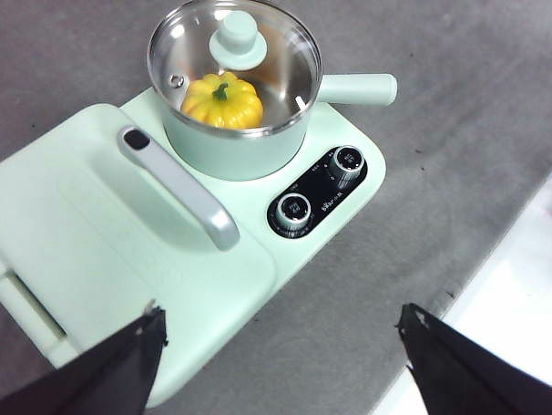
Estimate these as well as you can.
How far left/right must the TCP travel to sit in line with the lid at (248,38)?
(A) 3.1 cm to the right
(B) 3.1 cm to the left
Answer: B
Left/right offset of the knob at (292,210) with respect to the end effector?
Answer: 0.7 cm to the right
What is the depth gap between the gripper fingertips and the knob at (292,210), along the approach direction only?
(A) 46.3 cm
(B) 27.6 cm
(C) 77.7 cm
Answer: B
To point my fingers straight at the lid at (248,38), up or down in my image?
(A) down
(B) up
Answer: B
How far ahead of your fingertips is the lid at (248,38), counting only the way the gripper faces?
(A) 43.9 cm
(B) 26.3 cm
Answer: B
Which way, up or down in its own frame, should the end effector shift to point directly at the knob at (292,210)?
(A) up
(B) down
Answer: B
